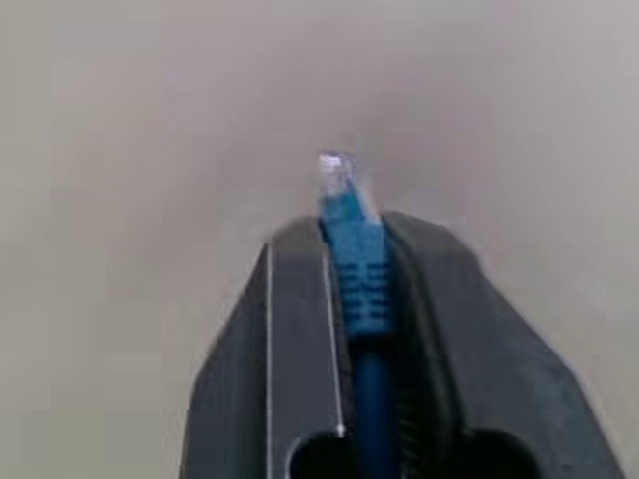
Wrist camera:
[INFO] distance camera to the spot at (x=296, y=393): 0.063 meters
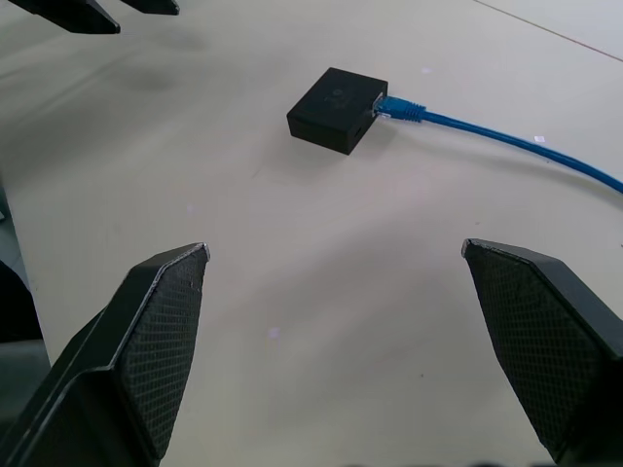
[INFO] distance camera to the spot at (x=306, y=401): 0.140 meters
